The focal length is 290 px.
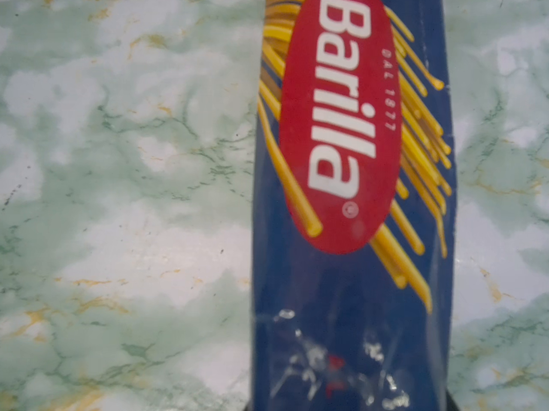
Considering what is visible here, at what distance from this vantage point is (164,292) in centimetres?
16.5

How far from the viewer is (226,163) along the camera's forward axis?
16.6 cm

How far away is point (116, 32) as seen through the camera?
194mm

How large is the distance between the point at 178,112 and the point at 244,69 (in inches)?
1.70

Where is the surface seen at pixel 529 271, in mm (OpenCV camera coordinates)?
(127, 32, 119)

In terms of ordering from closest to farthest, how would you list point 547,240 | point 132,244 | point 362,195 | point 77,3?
point 362,195 < point 547,240 < point 132,244 < point 77,3

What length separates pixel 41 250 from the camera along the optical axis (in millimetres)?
184

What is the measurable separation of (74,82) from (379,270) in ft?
0.672

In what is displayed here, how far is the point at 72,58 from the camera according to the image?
0.198 metres

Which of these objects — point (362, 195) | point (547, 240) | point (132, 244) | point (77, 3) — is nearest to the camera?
point (362, 195)

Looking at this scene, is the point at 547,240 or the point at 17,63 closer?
the point at 547,240

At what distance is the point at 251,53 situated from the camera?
0.172 metres

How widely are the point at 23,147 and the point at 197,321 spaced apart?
0.134m

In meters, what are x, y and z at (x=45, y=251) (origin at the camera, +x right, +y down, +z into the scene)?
(-0.114, 0.022, 0.184)

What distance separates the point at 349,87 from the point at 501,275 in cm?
12.0

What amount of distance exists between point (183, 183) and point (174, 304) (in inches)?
2.32

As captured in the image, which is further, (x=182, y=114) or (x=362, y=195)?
(x=182, y=114)

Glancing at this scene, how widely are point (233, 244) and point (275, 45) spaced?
0.098 meters

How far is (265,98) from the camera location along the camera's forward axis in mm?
84

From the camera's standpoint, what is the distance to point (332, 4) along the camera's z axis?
0.087 metres

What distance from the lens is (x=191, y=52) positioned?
18.1 centimetres

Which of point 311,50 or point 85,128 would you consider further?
point 85,128

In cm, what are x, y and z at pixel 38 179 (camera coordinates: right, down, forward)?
(-12.2, -1.4, 19.1)
